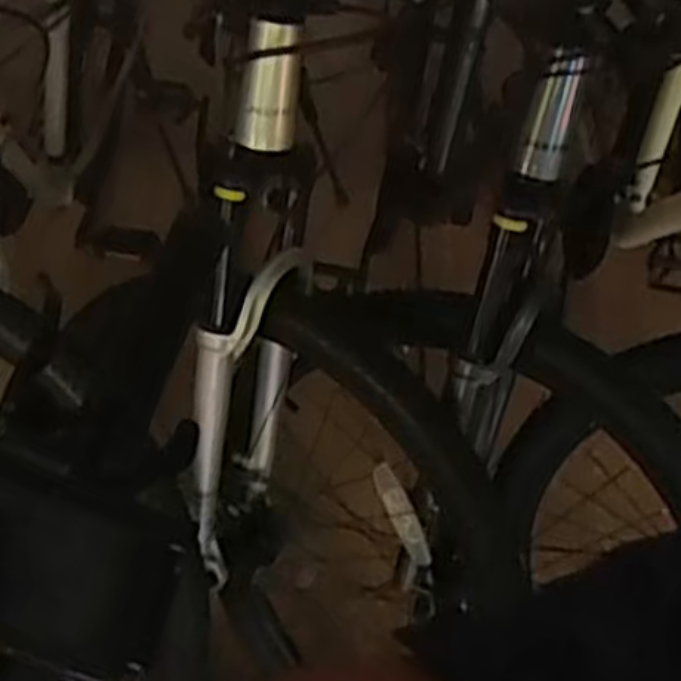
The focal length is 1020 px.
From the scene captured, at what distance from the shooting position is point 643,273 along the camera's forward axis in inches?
67.81

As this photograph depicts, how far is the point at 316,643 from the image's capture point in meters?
1.251

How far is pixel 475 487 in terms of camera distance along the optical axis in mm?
1039

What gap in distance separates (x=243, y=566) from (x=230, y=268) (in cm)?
43.2

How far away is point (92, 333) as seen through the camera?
1.028m

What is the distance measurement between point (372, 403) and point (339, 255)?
1.099 meters

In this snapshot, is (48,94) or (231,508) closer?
(231,508)

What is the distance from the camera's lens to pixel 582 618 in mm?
412

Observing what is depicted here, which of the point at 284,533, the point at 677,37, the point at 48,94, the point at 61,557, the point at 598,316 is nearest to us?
the point at 61,557

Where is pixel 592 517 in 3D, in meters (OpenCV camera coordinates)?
(0.288, 0.201, 1.204)

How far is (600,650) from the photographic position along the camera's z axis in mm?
398

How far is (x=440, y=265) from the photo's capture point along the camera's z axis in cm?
167.3

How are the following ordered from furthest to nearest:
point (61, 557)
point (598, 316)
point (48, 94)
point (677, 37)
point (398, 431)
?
point (598, 316)
point (48, 94)
point (398, 431)
point (677, 37)
point (61, 557)

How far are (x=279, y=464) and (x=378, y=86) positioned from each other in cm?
79.0

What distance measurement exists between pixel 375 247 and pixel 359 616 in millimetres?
607

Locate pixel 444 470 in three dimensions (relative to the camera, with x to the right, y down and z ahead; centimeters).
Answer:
(10.0, 12.5, 100.9)

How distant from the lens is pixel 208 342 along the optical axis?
1.011 m

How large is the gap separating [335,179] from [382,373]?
3.226ft

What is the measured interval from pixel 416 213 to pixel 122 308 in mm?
663

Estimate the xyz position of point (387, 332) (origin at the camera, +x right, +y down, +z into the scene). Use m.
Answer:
(0.050, -0.009, 1.111)

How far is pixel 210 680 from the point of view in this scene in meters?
1.331

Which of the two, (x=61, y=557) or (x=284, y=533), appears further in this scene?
(x=284, y=533)
